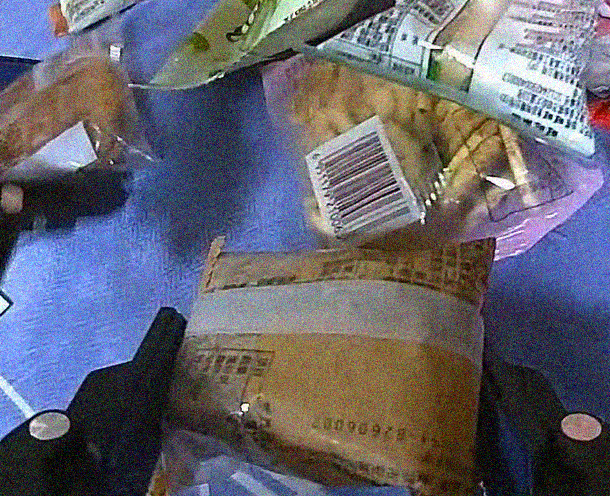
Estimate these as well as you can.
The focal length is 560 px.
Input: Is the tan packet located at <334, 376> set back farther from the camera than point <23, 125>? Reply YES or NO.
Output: NO
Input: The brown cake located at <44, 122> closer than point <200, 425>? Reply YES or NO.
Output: NO
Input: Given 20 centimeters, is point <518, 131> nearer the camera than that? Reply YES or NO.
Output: YES
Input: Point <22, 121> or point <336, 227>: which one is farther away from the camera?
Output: My answer is point <22, 121>.
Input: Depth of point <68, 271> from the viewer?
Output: Approximately 18.1 centimeters.
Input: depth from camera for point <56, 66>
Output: Roughly 19.7 centimeters.
